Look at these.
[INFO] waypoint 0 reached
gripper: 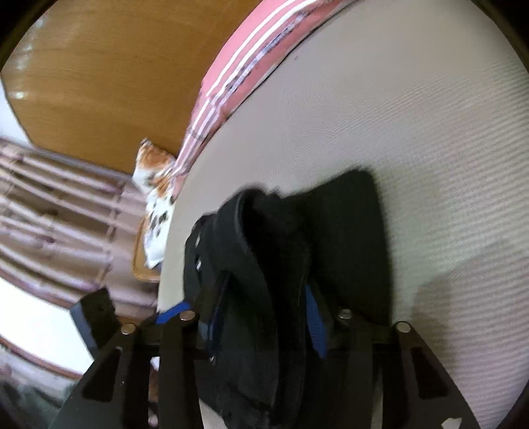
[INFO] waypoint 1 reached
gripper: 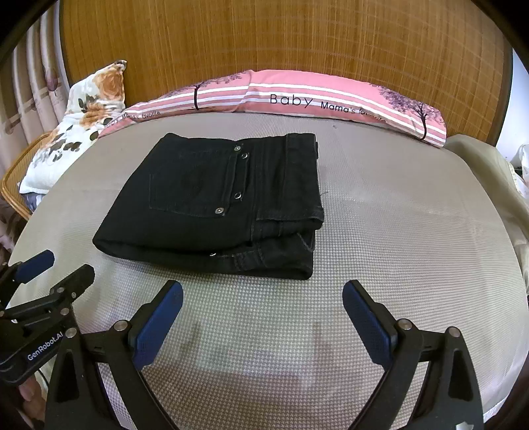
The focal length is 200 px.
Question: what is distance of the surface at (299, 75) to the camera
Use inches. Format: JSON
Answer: {"answer_in": 15.1}

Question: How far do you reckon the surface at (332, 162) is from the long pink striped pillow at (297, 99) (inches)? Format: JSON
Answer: {"answer_in": 7.8}

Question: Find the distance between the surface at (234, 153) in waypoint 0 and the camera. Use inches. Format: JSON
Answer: {"answer_in": 12.7}

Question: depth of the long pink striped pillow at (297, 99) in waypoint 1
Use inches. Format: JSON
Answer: {"answer_in": 15.2}

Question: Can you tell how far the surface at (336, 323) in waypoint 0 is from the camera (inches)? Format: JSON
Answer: {"answer_in": 2.8}

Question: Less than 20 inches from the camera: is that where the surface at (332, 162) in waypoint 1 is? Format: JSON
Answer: {"answer": true}

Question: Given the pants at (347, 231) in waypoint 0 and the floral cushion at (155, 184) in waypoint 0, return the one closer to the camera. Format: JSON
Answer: {"answer": "pants"}

